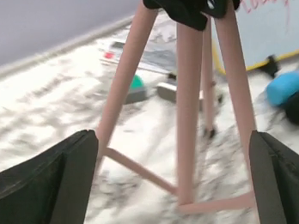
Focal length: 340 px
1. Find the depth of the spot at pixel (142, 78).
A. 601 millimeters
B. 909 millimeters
A
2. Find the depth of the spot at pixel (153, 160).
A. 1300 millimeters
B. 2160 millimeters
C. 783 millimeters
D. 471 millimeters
D
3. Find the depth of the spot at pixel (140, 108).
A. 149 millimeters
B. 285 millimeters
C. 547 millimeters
C
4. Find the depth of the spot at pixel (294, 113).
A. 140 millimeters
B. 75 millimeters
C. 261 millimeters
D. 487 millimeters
D
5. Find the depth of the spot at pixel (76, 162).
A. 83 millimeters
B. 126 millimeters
B
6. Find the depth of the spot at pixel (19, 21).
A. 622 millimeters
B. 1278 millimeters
A
